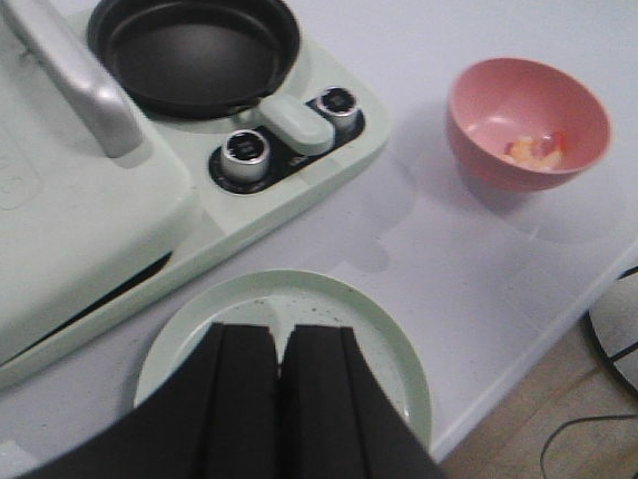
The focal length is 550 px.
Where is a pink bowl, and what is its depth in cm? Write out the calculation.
Position in the image: (506, 98)
Endpoints: (447, 124), (609, 124)
Apparent span = 609 - 447 = 162 px
Real span ≈ 13.8 cm
Depth = focal length * real span / apparent span = 550 * 13.8 / 162 = 46.9 cm
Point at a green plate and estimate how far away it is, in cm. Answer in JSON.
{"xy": [275, 299], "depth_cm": 39.8}
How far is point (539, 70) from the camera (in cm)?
48.5
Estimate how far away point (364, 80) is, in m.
0.540
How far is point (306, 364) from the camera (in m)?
0.100
